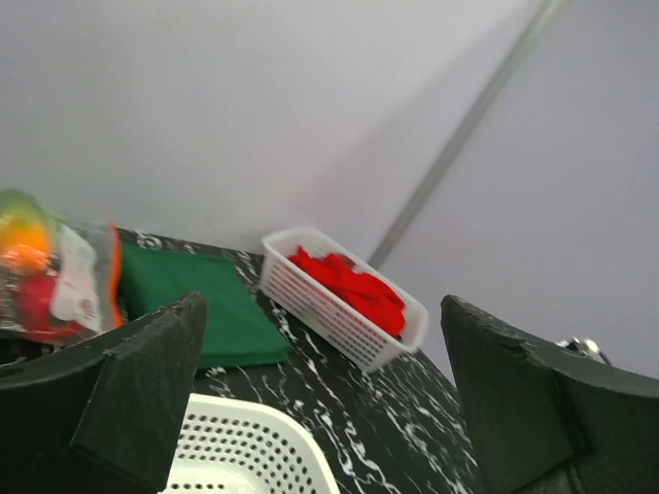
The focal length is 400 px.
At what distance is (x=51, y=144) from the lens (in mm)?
595

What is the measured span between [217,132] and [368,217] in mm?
483

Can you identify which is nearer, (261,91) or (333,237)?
(261,91)

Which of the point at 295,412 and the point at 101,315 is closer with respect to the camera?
the point at 101,315

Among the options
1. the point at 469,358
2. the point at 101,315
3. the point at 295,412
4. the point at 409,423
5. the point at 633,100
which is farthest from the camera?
the point at 633,100

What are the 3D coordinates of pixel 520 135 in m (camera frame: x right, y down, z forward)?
(0.442, -0.269, 0.930)

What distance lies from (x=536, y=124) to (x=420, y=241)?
0.390 meters

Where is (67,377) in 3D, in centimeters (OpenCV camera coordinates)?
(-4.6, 2.2, 6.9)

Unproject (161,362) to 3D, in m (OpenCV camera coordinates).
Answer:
(-0.044, 0.029, 0.103)

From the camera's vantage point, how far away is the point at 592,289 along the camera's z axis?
0.782 metres

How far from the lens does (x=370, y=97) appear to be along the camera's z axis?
846mm

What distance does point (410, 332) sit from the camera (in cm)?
81.7

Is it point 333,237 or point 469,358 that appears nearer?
point 469,358

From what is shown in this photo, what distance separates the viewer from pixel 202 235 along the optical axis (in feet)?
2.732

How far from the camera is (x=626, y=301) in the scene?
74.0cm

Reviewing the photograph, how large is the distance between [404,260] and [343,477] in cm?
67.3

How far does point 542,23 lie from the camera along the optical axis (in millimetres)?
943

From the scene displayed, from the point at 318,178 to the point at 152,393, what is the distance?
0.829 metres

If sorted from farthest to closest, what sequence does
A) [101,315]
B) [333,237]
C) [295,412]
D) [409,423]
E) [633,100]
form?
1. [333,237]
2. [633,100]
3. [409,423]
4. [295,412]
5. [101,315]

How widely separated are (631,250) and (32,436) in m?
0.917

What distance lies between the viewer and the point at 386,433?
2.089 ft

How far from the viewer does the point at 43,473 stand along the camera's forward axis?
2.59 inches

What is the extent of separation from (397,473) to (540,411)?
0.575 m
